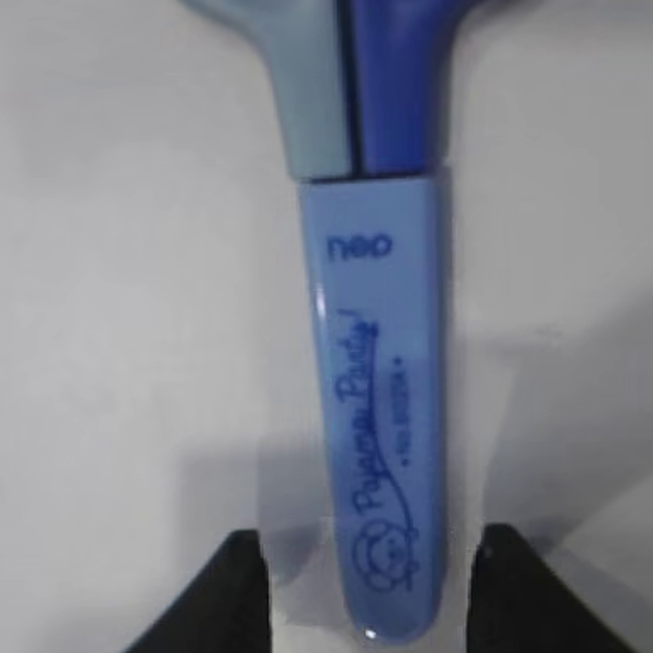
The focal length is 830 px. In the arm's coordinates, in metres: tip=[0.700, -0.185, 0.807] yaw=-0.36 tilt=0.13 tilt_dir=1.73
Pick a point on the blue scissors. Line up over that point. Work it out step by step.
Blue scissors: pixel (374, 425)
Spot straight below the gripper: (366, 548)
Offset right in the image: about 0.001 m
Offset up in the image: about 0.019 m
Image right, in the arm's axes = (cos(yaw), sin(yaw)) = (cos(-0.36), sin(-0.36)) = (0.936, -0.352)
Image up, in the arm's axes = (-sin(yaw), cos(yaw)) = (0.352, 0.936)
Move = offset right * image right + offset up * image up = 0.001 * (0.936, -0.352) + 0.019 * (0.352, 0.936) = (0.008, 0.017) m
Goal = tip + move = (0.700, -0.185) + (0.008, 0.017) = (0.708, -0.168) m
Length of the move = sqrt(0.008^2 + 0.017^2) = 0.019 m
Lined up already (within 0.02 m)? 0.019 < 0.02, so yes
